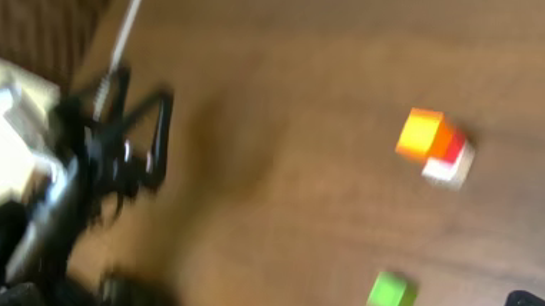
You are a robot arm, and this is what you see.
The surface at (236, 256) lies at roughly 50.7 cm from the camera.
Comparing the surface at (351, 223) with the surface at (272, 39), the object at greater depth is the surface at (272, 39).
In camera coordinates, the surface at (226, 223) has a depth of 53.3 cm.
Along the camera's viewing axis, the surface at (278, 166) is 51.3 cm out.
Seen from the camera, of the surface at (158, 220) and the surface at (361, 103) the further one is the surface at (158, 220).
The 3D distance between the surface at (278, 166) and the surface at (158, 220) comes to 19.9 cm.
